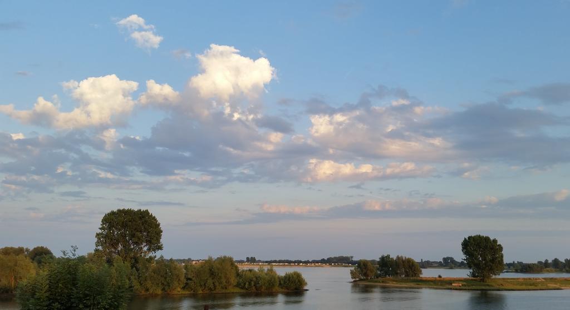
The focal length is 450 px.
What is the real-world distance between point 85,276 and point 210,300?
5478 cm

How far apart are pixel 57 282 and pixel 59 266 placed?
0.96m

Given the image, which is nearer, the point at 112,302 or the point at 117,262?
the point at 112,302

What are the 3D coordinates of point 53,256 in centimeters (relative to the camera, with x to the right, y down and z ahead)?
(-1591, 702, 3066)

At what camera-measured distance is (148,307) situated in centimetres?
6600

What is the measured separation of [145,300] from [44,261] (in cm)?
5204

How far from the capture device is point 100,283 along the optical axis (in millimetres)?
27453

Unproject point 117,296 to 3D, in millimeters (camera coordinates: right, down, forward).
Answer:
(-10665, 9033, 28422)

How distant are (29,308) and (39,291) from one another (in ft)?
3.93

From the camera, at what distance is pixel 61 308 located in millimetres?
27047

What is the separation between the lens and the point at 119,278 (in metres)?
29.4

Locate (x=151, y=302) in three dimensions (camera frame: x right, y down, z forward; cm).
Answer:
(-2215, 2456, 7406)

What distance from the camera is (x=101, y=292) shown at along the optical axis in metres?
27.3

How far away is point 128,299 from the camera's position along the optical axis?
3050 centimetres

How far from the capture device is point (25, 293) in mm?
29375

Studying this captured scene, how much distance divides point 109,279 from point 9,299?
55.9 m

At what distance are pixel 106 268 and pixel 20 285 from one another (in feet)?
22.2

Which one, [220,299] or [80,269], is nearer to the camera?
[80,269]

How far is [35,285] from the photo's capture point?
27.7m

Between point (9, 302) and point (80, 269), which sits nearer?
point (80, 269)

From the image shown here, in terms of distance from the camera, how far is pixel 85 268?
2758cm
